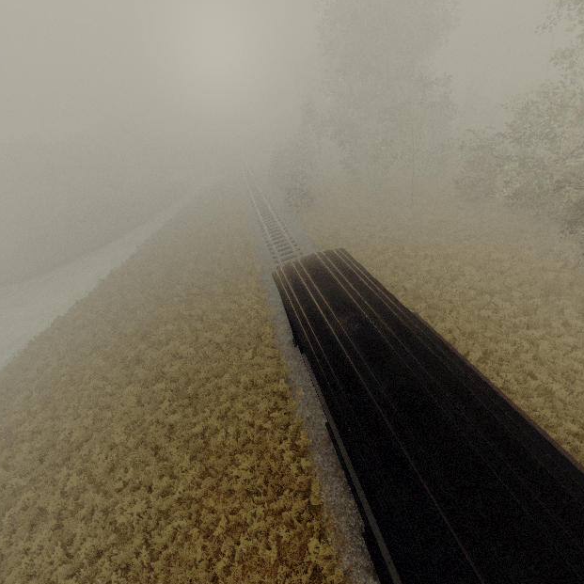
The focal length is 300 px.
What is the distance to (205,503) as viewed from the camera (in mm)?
11352

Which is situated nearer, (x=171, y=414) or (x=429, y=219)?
(x=171, y=414)

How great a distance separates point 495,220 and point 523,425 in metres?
21.4

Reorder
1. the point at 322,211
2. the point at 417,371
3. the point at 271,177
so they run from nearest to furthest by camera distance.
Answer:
the point at 417,371 → the point at 322,211 → the point at 271,177

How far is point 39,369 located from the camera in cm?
2163

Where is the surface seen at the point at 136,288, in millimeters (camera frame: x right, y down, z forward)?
(-14707, -371, 28535)

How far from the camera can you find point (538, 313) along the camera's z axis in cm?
1438

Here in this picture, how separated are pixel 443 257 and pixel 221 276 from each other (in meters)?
17.5

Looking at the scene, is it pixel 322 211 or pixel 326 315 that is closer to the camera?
pixel 326 315

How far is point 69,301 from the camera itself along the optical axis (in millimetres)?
32106

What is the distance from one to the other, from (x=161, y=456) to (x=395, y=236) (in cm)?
2139

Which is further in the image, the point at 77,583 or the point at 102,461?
the point at 102,461

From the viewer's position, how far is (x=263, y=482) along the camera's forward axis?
11366 mm

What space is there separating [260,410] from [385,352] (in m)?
8.18

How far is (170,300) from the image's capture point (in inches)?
1000

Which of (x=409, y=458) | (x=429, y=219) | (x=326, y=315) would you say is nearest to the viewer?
(x=409, y=458)

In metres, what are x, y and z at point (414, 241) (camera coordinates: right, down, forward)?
(9.40, -3.92, 23.11)

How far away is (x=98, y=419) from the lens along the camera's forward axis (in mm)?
16244

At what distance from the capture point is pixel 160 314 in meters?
23.7

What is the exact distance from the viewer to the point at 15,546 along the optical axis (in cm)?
1166

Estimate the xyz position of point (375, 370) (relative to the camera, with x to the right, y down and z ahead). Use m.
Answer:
(2.07, 1.95, 7.45)

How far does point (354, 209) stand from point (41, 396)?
29.9 metres
